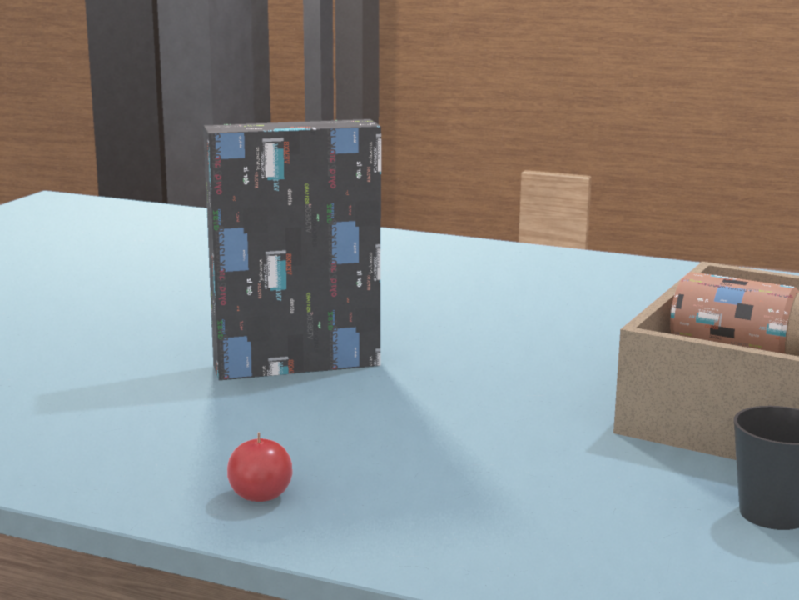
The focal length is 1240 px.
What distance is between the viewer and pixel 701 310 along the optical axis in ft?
4.46

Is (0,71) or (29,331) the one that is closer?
(29,331)

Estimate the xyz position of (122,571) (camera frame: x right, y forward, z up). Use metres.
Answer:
(-0.512, 2.289, -0.501)

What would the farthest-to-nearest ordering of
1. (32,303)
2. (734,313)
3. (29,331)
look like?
(32,303) → (29,331) → (734,313)

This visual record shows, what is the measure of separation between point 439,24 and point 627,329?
3147mm

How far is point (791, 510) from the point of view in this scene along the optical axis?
113.4 centimetres

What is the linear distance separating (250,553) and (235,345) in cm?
42.4

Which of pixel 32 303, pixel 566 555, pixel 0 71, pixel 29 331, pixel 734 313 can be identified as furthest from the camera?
pixel 0 71

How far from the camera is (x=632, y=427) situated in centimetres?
133.4

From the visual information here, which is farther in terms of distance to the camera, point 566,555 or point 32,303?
point 32,303

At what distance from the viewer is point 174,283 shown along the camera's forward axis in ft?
6.09

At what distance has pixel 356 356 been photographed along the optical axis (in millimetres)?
1524

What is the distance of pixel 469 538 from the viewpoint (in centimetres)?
112.3

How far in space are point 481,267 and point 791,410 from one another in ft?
2.71

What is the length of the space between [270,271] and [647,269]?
2.390 ft

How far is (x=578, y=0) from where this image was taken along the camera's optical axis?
162.91 inches

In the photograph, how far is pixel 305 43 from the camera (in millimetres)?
2595

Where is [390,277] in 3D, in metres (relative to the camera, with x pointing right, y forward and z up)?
(-0.013, 1.898, 0.035)

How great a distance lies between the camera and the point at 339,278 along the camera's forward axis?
58.56 inches

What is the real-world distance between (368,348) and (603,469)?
0.38 m

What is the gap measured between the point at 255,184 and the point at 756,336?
22.97 inches

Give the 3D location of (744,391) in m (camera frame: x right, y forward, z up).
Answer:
(0.352, 1.261, -0.093)

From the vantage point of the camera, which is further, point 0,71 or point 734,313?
point 0,71
